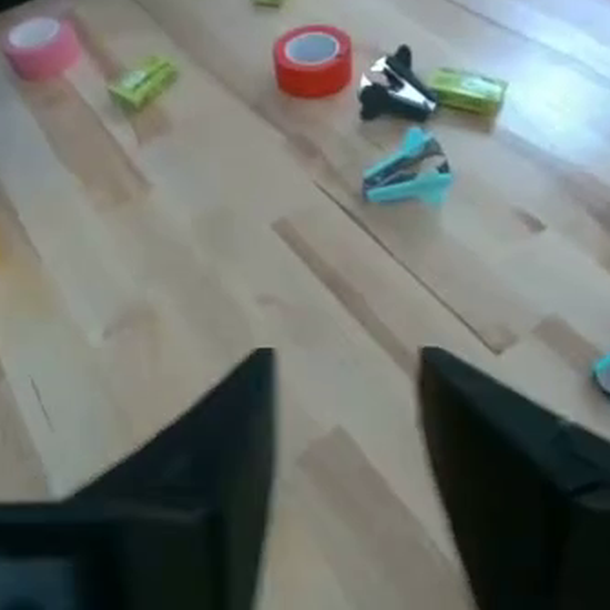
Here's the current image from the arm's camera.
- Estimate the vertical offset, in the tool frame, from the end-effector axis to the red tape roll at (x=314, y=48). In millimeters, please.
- up 62mm
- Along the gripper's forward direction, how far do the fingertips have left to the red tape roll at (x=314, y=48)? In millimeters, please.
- around 402mm
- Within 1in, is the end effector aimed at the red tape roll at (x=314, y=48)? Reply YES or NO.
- NO
